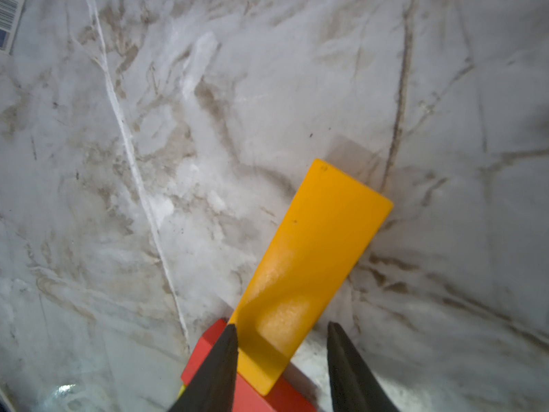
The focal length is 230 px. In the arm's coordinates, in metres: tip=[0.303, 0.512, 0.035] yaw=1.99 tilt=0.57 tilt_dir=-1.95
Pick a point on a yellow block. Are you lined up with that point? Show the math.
Yellow block: pixel (337, 212)
Where the gripper would land: (284, 336)
Gap right in the image ≈ 0.021 m
Gap up in the image ≈ 0.050 m
Image right, in the arm's axes = (cos(yaw), sin(yaw)) = (cos(1.99), sin(1.99)) = (-0.407, 0.913)
Image up, in the arm's axes = (-sin(yaw), cos(yaw)) = (-0.913, -0.407)
Move = gap right × image right + gap up × image up = 0.021 × (-0.407, 0.913) + 0.050 × (-0.913, -0.407) = (-0.054, -0.001) m
New position = tip + move = (0.303, 0.512) + (-0.054, -0.001) = (0.249, 0.511) m
Length of the move = √((-0.054)² + (-0.001)²) = 0.054 m
Lined up (within 0.02 m)? 0.054 ≥ 0.02, so no
